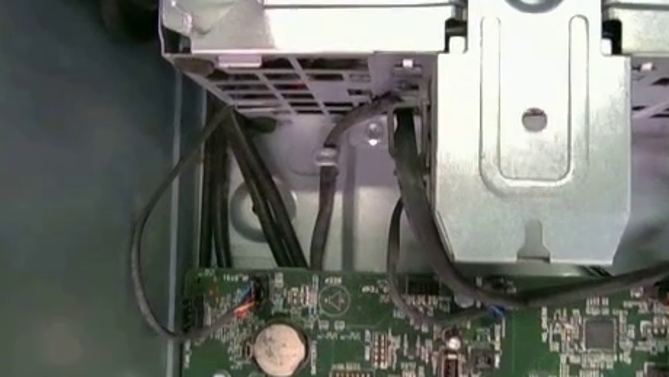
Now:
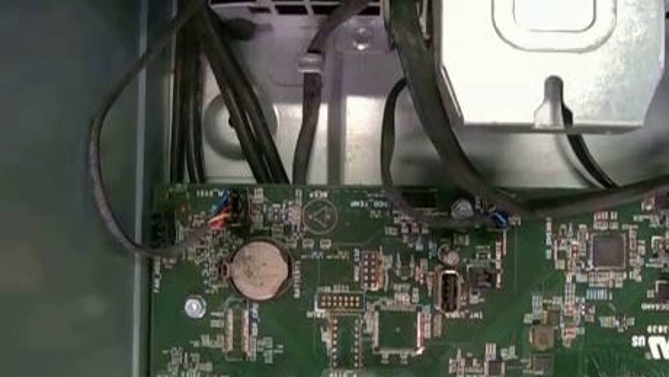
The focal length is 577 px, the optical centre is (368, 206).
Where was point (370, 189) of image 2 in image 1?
[380, 276]
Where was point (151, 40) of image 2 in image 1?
[184, 147]
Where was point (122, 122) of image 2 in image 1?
[158, 220]
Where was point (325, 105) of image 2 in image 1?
[339, 193]
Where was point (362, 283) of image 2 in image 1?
[373, 361]
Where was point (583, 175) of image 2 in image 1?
hidden
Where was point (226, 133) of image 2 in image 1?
[249, 218]
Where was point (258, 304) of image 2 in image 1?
out of view
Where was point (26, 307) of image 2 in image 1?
out of view
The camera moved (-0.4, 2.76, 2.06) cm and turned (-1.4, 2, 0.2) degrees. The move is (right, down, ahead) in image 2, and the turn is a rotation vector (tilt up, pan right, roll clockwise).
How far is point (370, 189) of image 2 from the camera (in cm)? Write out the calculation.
Same point in image 1: (380, 276)
Lens distortion: small
Corrected for the turn = (380, 276) rotated by (1.4, -2, -0.2) degrees = (360, 262)
Shift in y = 262 - 189 = 73 px
Pixels from centre = 262 - 206 = 56 px
Depth = (focal length * move down - pixels from centre * move ahead) / shift = (577 * 2.76 - 56 * 2.06) / 73 = (1592.52 - 115.36) / 73 = 1477.16 / 73 = 20.2 cm
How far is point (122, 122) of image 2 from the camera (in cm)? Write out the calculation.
Same point in image 1: (158, 220)
Lens distortion: small
Corrected for the turn = (158, 220) rotated by (1.4, -2, -0.2) degrees = (135, 207)
Shift in y = 207 - 122 = 85 px
Pixels from centre = 207 - 206 = 1 px
Depth = (focal length * move down - pixels from centre * move ahead) / shift = (577 * 2.76 - 1 * 2.06) / 85 = (1592.52 - 2.06) / 85 = 1590.46 / 85 = 18.7 cm
